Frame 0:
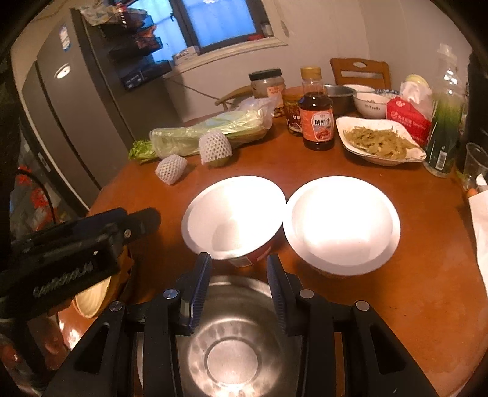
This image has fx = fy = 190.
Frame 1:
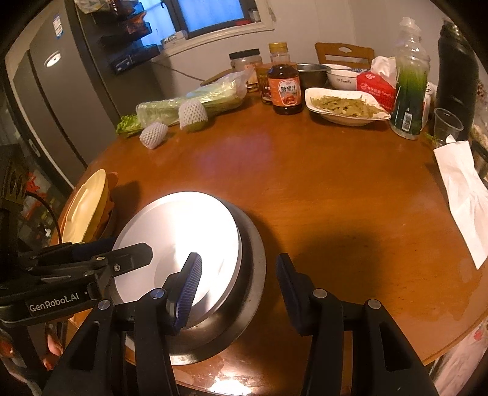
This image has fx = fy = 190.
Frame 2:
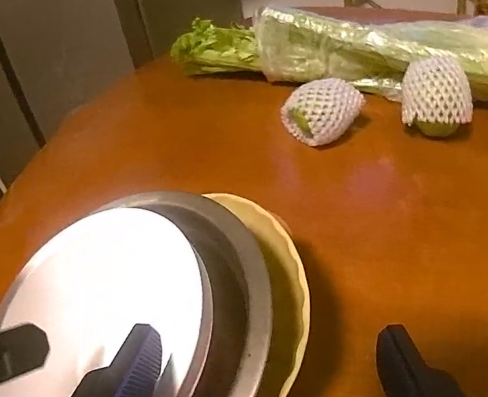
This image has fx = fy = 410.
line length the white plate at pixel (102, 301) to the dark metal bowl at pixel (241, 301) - 2.2 inches
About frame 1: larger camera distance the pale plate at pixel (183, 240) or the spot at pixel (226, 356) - the pale plate at pixel (183, 240)
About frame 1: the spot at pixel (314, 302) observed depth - 2.8 inches
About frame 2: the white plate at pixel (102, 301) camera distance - 5.8 inches
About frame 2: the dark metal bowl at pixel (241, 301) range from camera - 5.5 inches
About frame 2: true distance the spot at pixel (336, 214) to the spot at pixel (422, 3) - 47.6 inches
